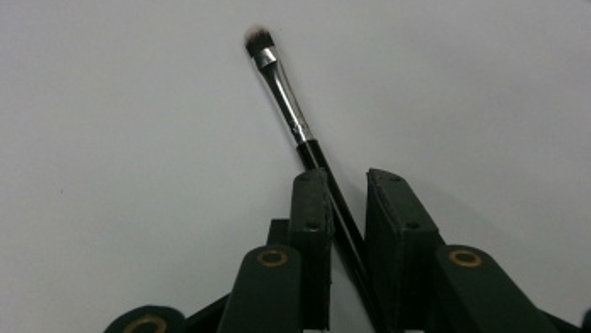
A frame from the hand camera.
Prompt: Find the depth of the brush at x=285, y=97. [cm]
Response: Looks like 12.8 cm.

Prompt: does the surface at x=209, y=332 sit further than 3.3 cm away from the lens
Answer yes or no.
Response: yes

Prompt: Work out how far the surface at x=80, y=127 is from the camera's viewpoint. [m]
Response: That's 0.130 m.

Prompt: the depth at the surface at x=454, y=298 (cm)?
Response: I'd say 5.7 cm.

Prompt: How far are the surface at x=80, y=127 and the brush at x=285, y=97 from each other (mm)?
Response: Somewhere around 71 mm.

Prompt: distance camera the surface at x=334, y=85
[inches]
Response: Close to 5.1 in.

